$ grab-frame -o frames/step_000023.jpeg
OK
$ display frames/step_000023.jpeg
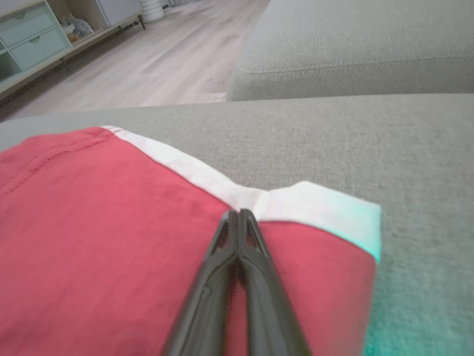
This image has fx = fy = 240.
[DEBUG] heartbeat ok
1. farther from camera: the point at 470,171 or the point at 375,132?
the point at 375,132
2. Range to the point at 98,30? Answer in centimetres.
220.8 centimeters or so.
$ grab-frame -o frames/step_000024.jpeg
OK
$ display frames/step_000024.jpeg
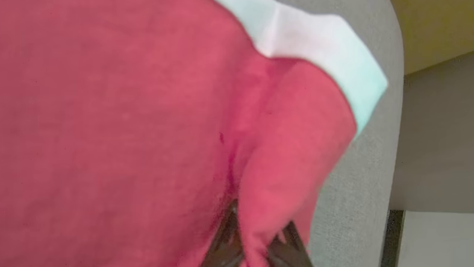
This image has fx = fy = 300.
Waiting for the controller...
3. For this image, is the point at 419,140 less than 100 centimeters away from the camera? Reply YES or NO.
YES
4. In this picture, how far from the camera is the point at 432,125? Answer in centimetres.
The camera is 48.7 centimeters from the point at 432,125.
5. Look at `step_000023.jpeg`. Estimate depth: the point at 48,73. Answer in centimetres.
Around 216.0 centimeters.
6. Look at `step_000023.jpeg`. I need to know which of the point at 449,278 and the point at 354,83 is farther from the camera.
The point at 354,83.
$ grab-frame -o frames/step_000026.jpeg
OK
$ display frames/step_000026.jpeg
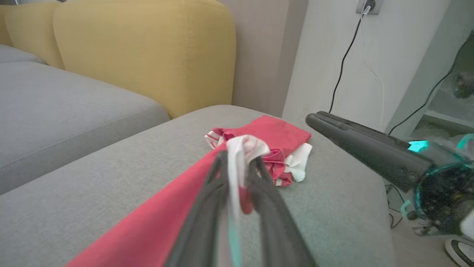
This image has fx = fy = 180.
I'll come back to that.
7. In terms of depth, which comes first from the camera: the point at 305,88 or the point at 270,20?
Going with the point at 270,20.
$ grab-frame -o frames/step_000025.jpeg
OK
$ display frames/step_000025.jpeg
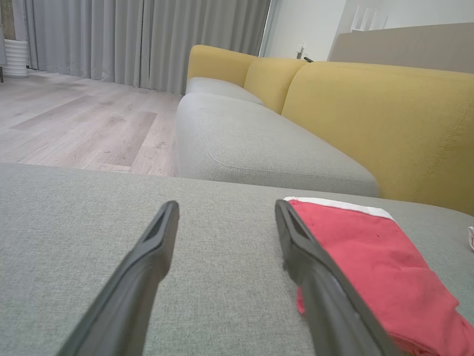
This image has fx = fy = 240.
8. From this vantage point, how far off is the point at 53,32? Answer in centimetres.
I'd estimate 287.8 centimeters.
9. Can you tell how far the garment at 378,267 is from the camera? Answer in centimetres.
21.9 centimeters or so.
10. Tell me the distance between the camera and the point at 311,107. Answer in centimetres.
It's 131.0 centimeters away.
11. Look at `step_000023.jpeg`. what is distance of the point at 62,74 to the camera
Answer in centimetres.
Depth: 203.6 centimeters.
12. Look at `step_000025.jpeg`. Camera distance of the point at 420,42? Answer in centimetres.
110.4 centimeters.
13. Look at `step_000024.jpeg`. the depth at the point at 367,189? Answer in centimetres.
Somewhere near 23.9 centimeters.
